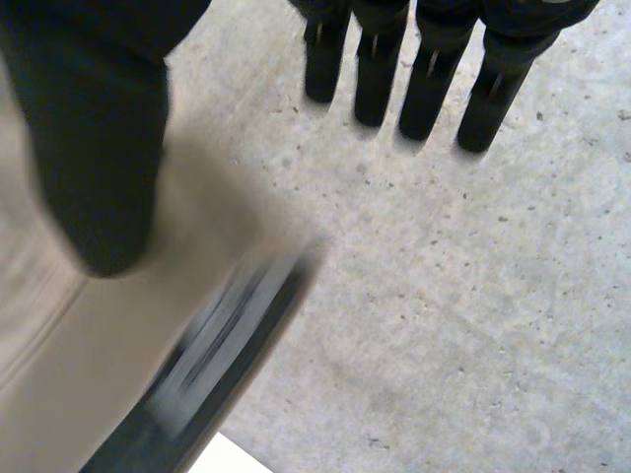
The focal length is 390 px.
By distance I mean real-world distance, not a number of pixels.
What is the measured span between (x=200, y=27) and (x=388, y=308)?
49.6 centimetres

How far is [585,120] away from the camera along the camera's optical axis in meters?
0.520

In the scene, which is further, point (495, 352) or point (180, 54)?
point (180, 54)

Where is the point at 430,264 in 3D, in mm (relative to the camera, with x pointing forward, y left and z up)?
(516, -157, -42)

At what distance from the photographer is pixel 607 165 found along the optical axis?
511 millimetres

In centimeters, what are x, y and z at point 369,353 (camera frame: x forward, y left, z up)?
(51.1, -7.5, -15.8)

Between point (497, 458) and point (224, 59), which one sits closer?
point (497, 458)

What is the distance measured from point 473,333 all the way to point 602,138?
0.314 m

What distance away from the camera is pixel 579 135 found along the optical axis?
0.518m

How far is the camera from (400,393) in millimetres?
502

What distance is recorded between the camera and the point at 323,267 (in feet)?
1.733

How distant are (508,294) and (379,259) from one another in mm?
173

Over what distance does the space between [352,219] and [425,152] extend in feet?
0.448

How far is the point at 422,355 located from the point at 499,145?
0.987 feet

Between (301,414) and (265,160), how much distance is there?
349 millimetres

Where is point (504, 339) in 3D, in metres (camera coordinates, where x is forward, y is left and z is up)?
(0.498, -0.248, -0.137)

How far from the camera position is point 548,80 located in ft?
1.738

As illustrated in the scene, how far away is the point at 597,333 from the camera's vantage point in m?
0.490

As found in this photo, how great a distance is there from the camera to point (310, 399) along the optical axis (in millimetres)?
511

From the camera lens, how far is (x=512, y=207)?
20.30 inches
